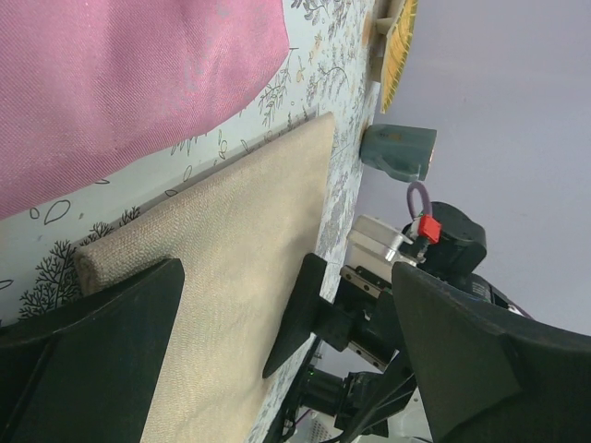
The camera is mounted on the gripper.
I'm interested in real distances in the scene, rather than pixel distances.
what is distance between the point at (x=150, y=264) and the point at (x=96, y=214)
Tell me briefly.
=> ~29 millimeters
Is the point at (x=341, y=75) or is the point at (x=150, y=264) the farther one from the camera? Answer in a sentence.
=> That would be the point at (x=341, y=75).
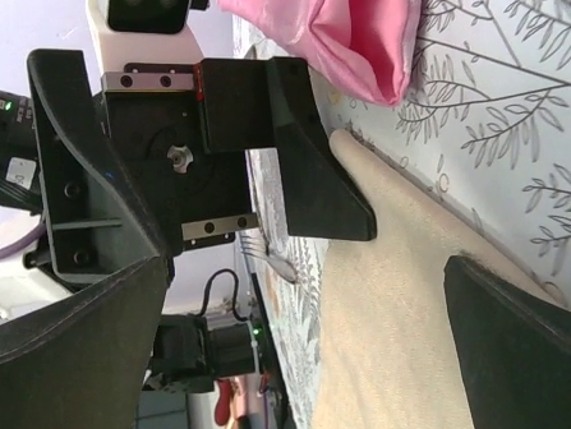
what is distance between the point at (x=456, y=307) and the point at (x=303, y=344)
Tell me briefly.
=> ~288 millimeters
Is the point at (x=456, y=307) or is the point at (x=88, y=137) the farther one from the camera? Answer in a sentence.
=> That would be the point at (x=88, y=137).
